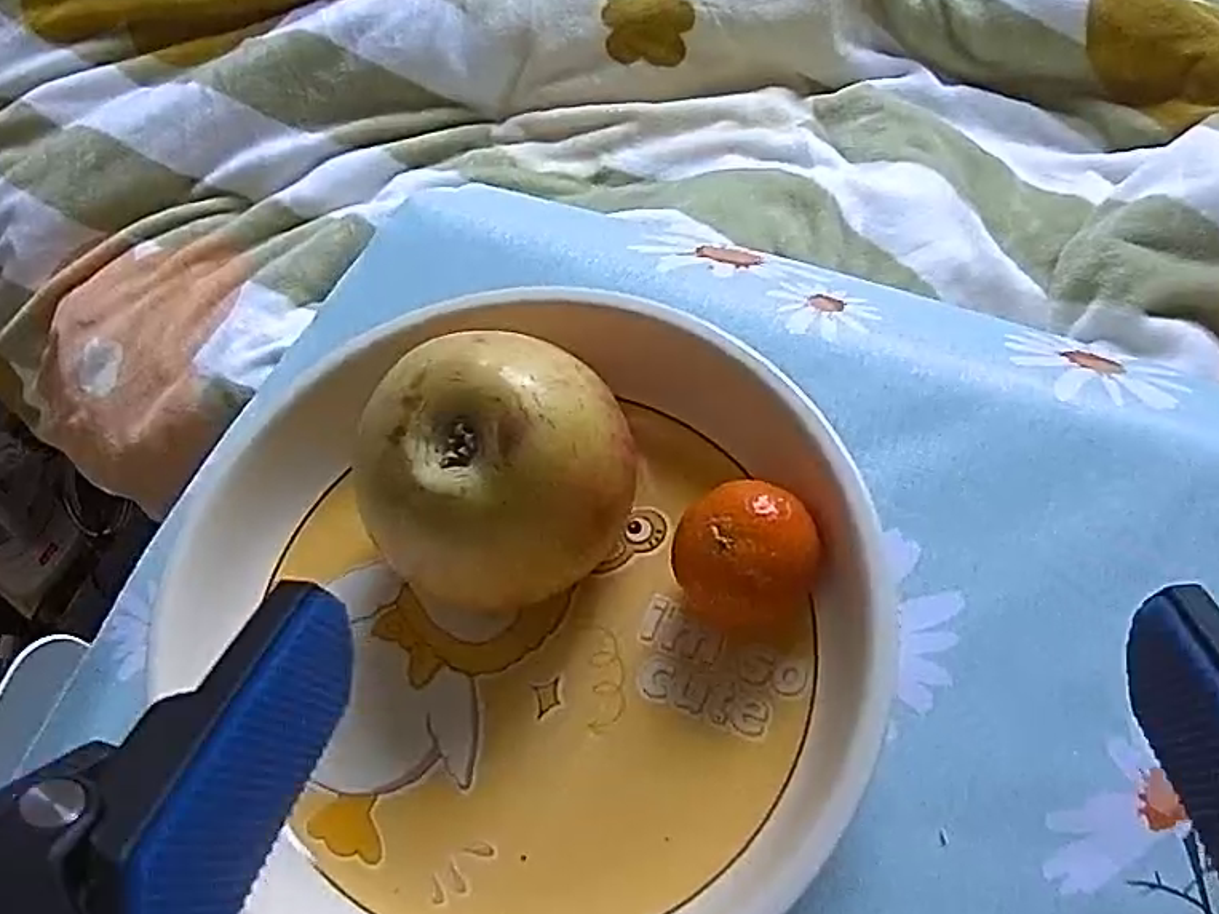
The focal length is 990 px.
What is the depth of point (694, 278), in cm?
32.8
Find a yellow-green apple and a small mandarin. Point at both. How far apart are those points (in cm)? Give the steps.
Yellow-green apple: pixel (499, 475), depth ~ 21.7 cm
Small mandarin: pixel (746, 555), depth ~ 22.5 cm
Difference across the image ~ 6.0 cm
Depth difference = 22.5 - 21.7 = 0.8 cm
Total distance = sqrt(difference across the image**2 + depth difference**2) = sqrt(6.0**2 + 0.8**2) = 6.1 cm
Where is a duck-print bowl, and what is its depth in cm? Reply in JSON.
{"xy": [858, 515], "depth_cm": 22.8}
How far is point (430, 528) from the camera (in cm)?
21.8
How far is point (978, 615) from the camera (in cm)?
24.6
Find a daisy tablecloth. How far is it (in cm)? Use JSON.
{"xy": [1050, 515], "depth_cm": 25.9}
